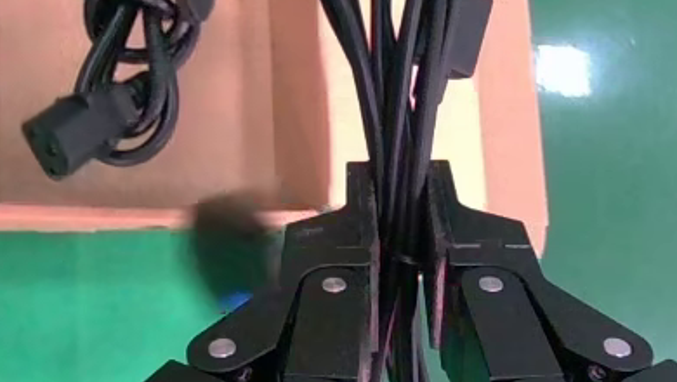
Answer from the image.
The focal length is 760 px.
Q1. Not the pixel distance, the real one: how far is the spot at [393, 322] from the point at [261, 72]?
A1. 0.339 metres

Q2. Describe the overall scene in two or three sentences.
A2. A black two-jawed gripper is closed around a bundle of black cables. Behind it is an open cardboard box with another coiled black cable lying inside at the upper left. The surface around the box is green, with a bright reflection at the upper right.

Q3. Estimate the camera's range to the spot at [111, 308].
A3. 0.409 metres

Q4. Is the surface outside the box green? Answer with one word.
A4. Yes

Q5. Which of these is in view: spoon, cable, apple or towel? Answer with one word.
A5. Cable

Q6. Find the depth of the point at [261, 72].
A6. 0.465 metres

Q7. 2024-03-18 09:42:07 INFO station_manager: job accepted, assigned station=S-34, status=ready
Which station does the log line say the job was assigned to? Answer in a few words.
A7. Station S-34

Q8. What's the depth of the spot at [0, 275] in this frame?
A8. 0.386 metres

